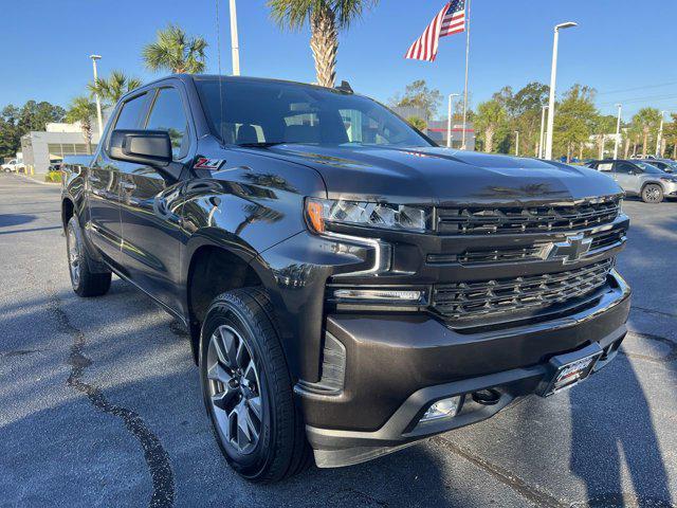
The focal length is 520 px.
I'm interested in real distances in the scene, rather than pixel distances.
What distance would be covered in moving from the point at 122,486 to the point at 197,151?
1.64m

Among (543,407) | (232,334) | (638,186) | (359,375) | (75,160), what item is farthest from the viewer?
(638,186)

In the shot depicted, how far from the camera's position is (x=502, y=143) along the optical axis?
72562 millimetres

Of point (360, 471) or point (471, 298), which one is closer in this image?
point (471, 298)

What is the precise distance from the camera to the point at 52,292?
5.51m

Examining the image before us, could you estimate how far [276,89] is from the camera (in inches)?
132

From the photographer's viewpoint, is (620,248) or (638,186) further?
(638,186)

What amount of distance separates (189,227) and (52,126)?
7506 centimetres

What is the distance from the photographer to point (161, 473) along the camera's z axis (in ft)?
7.77

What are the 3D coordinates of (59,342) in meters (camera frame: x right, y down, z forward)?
(-2.16, 0.68, 4.01)

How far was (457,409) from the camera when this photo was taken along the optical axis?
1911mm

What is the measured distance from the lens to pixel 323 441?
1855 mm

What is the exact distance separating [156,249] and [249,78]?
1.28 metres

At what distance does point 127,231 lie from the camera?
3537mm

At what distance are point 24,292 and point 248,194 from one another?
449 centimetres

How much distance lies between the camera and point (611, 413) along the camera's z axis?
2951mm

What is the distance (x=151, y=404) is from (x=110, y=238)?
5.01 feet

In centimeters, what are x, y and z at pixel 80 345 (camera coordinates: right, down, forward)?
(-196, 70, 395)

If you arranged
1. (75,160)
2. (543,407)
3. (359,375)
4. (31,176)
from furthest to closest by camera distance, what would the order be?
(31,176) → (75,160) → (543,407) → (359,375)

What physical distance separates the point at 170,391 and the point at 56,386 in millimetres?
735

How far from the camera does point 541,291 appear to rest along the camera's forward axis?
81.9 inches

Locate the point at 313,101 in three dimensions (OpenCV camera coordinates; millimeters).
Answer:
(-166, -1021, 3461)

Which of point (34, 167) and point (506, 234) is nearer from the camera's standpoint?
point (506, 234)
